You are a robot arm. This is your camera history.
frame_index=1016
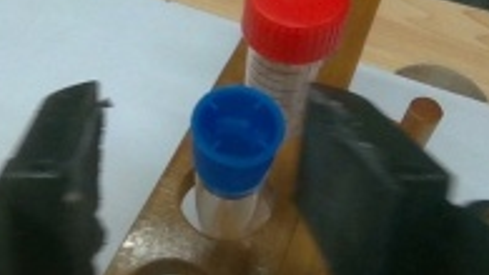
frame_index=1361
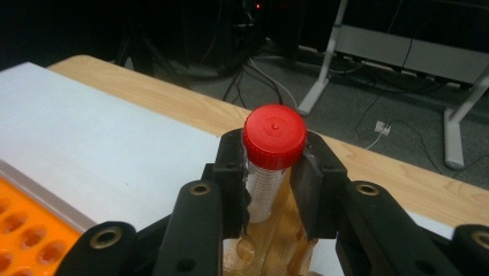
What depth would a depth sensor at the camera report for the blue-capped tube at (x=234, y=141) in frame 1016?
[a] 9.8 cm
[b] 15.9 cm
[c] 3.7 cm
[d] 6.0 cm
a

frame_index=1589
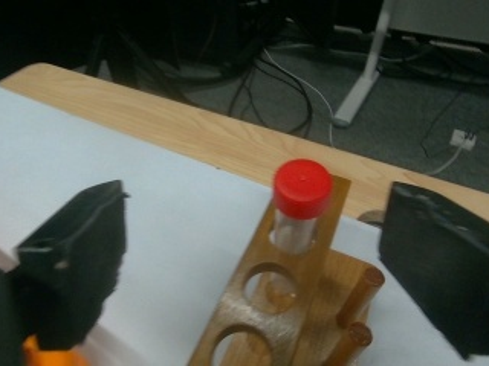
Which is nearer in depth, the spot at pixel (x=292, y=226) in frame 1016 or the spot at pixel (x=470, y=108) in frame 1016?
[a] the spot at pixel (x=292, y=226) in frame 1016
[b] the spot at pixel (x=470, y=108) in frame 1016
a

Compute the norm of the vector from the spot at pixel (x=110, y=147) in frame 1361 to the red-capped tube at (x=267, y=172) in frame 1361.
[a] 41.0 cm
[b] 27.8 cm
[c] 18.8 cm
b

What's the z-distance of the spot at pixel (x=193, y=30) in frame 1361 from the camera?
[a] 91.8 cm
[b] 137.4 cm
b

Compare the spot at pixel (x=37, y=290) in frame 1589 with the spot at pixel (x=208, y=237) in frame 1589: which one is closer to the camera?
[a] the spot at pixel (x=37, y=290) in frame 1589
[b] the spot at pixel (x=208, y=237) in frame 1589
a

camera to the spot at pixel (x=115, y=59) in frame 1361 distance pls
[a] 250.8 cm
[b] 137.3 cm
b

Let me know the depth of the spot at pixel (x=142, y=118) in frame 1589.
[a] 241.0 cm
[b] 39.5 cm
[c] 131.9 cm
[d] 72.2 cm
b

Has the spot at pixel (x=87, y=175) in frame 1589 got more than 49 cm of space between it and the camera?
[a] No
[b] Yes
a

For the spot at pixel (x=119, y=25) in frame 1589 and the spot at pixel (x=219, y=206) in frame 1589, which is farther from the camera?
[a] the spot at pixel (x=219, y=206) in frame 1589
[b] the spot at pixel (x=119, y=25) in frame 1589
b

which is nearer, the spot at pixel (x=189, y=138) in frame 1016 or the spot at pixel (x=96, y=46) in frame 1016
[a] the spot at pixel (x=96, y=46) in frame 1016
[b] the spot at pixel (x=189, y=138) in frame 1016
b

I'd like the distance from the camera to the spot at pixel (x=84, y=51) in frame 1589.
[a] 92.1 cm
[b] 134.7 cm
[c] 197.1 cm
b

